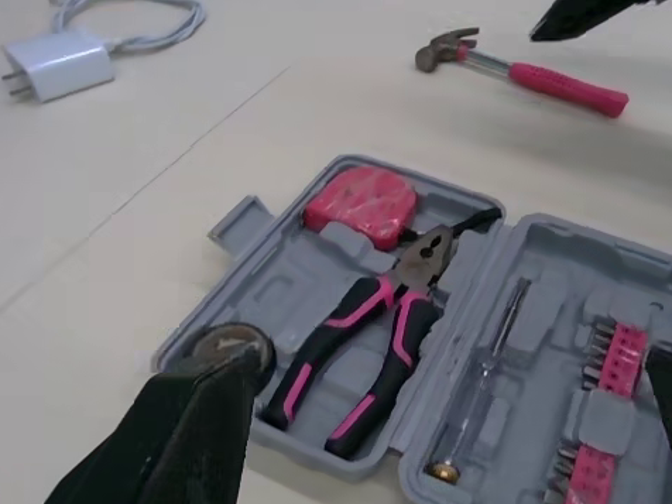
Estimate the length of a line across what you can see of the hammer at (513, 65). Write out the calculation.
True size ~ 17.4 cm
Edges: (428, 44), (624, 93)
Size in pixels = sqrt((624 - 428)**2 + (93 - 44)**2) = 202 px
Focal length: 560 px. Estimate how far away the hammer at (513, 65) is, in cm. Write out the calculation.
Depth = focal length * true size / size in pixels = 560 * 17.4 / 202 = 48.2 cm
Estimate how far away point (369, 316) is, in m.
0.288
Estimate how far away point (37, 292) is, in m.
0.306
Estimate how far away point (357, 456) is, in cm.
24.5
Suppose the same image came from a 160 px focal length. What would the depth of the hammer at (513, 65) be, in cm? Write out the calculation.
Depth = focal length * true size / size in pixels = 160 * 17.4 / 202 = 13.8 cm
